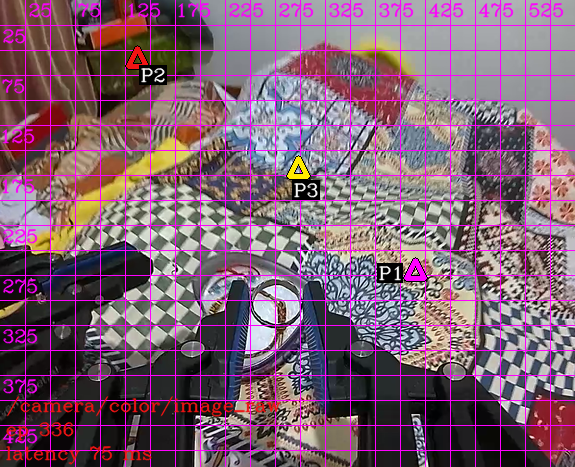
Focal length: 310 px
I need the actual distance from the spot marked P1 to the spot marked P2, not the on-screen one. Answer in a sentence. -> The distance from the spot marked P1 to the spot marked P2 is 149.8 cm.
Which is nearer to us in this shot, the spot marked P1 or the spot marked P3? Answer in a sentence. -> When the spot marked P1 and the spot marked P3 are compared by distance to the camera, the closer is the spot marked P1.
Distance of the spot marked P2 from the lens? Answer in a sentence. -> The spot marked P2 appears at a camera distance of 115.9 cm.
